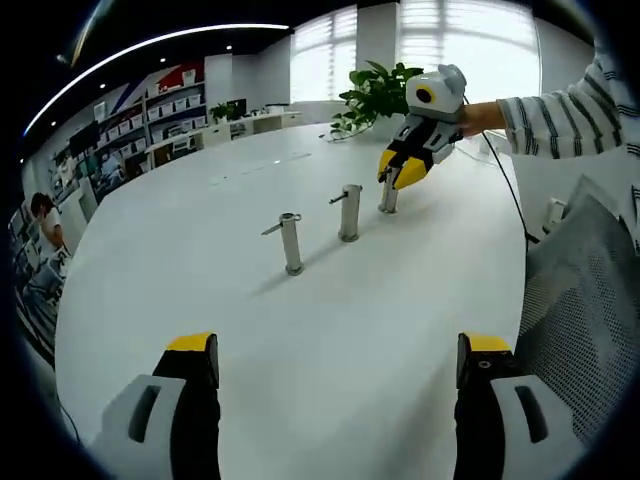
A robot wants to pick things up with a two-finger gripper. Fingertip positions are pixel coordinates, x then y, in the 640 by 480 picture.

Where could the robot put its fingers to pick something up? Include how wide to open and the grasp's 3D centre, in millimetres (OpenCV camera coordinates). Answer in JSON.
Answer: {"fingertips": [[257, 264], [313, 231]], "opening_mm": 67, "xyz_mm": [-42, 2, 192]}

